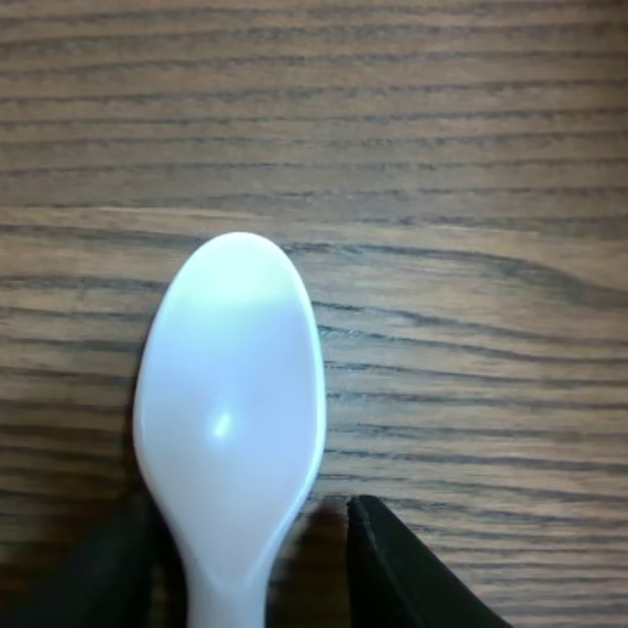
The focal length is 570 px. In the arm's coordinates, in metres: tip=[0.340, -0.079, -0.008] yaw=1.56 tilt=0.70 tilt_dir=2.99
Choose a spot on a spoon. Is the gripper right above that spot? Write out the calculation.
Spoon: at (229, 393)
Going straight down, the gripper lands at: (246, 516)
Offset right in the picture ≈ -0.003 m
Offset up in the picture ≈ 0.020 m
Picture right, in the arm's axes = (cos(yaw), sin(yaw)) = (cos(1.56), sin(1.56)) = (0.011, 1.000)
Picture up, in the arm's axes = (-sin(yaw), cos(yaw)) = (-1.000, 0.011)
Move = offset right × picture right + offset up × picture up = -0.003 × (0.011, 1.000) + 0.020 × (-1.000, 0.011) = (-0.020, -0.003) m
Target = tip + move = (0.340, -0.079) + (-0.020, -0.003) = (0.320, -0.082) m
Distance to move = √((-0.020)² + (-0.003)²) = 0.02022 m
Lined up (within 0.02 m)? 0.02022 ≥ 0.02, so no
